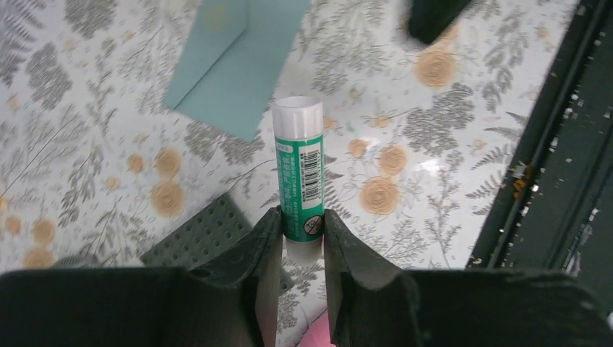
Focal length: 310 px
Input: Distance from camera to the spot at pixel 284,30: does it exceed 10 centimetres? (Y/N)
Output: Y.
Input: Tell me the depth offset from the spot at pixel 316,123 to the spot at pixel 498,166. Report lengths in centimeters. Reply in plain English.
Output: It's 21 centimetres deeper.
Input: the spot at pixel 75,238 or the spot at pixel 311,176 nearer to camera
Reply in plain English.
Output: I'd say the spot at pixel 311,176.
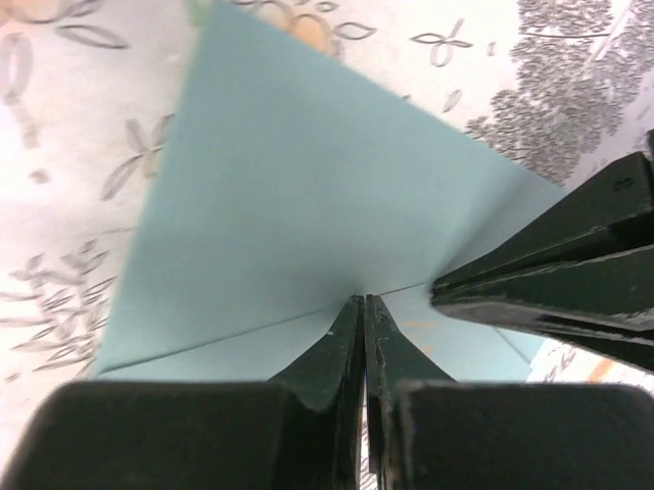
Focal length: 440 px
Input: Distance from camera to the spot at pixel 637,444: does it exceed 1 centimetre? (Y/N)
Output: Y.
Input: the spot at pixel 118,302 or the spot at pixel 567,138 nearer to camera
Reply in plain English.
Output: I'd say the spot at pixel 118,302.
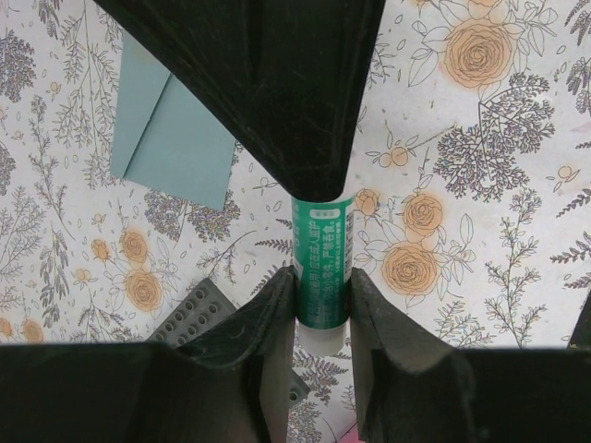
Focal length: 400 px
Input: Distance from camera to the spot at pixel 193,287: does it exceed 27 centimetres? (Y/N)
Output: Y.
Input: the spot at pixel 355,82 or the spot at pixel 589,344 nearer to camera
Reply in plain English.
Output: I'd say the spot at pixel 355,82.
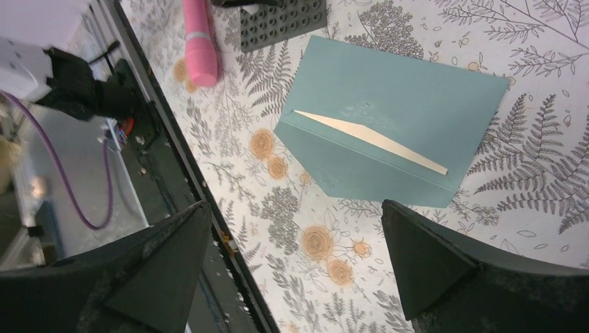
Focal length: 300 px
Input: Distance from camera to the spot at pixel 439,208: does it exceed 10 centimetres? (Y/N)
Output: Y.
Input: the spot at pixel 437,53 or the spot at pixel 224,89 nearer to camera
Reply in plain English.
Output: I'd say the spot at pixel 437,53.
